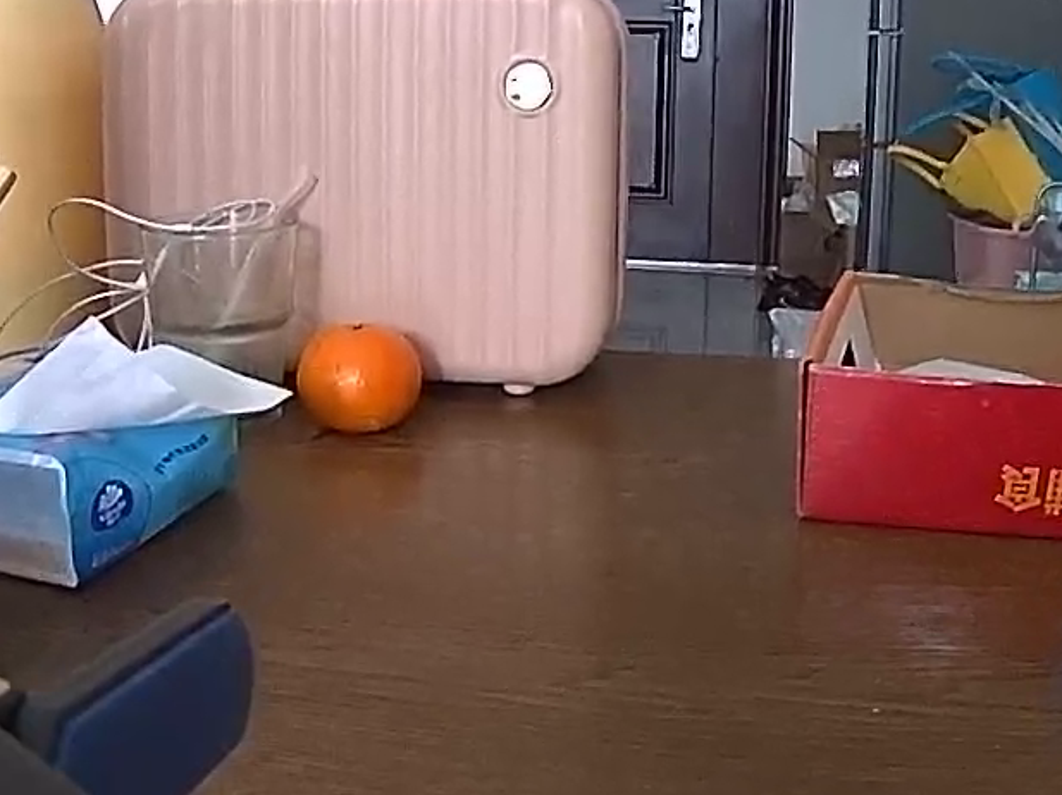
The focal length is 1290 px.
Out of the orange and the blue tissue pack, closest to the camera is the blue tissue pack.
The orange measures 6.4 cm across.
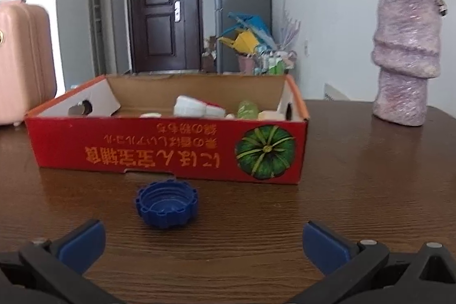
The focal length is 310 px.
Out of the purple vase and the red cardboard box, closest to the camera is the red cardboard box.
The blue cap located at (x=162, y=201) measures 5.1 cm across.
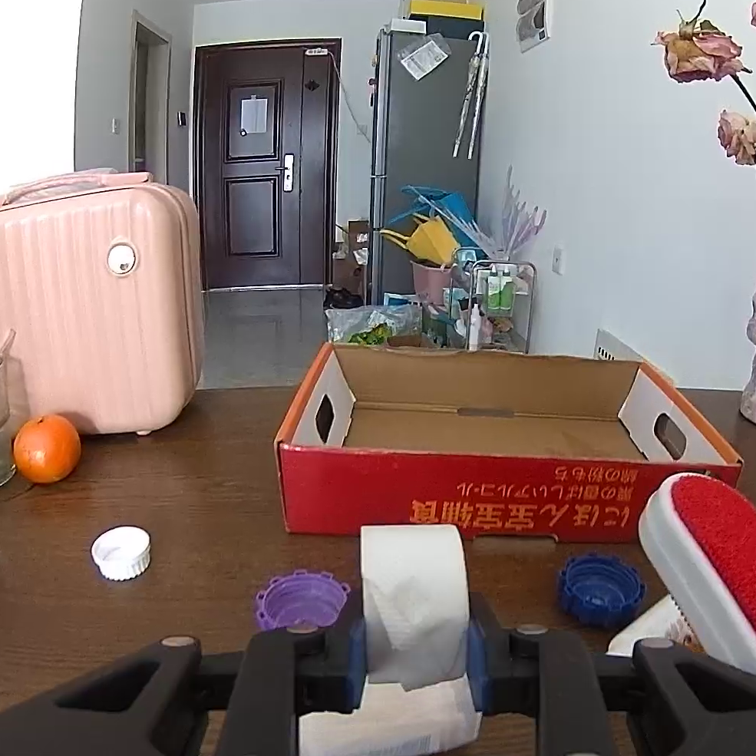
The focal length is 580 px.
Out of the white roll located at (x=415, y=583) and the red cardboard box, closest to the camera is the white roll.
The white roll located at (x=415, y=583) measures 2.4 cm across.
